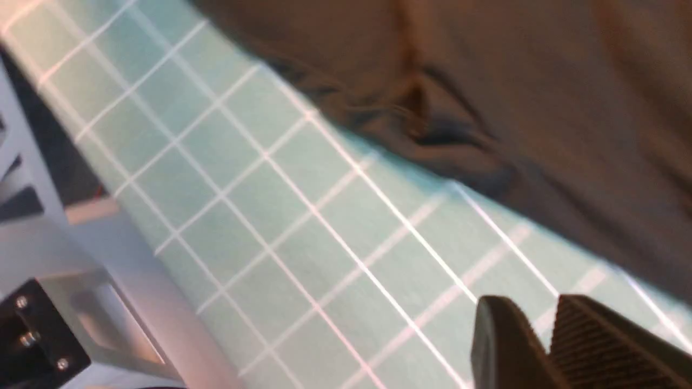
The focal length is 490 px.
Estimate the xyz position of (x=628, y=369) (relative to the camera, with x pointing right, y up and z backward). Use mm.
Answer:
(45, -27, -81)

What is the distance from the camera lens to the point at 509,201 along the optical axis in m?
0.319

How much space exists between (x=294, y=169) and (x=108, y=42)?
0.166 metres

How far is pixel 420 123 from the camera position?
32.6 centimetres

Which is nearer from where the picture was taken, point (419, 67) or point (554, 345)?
point (554, 345)

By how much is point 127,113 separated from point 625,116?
13.25 inches

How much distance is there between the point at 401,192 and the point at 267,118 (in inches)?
4.15

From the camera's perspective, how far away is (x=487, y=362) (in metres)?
0.085

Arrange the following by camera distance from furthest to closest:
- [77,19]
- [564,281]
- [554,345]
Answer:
[77,19], [564,281], [554,345]

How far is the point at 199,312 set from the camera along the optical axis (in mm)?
328

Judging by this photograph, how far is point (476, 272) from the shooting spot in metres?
0.317

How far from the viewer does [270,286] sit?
0.326 metres

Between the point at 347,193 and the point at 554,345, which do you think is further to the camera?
the point at 347,193

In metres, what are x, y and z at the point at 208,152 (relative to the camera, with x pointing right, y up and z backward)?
(-0.101, 0.035, -0.339)

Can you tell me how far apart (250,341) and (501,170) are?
19.9 cm

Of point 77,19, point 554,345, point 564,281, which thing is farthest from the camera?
point 77,19

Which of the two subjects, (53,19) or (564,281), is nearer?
(564,281)

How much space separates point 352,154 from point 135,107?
0.157 m

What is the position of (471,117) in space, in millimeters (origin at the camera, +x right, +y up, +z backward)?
(77, 57, -325)

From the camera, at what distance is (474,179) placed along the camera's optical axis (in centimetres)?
32.2

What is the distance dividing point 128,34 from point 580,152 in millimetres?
322

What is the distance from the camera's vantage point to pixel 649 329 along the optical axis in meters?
0.307

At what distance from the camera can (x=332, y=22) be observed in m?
0.340
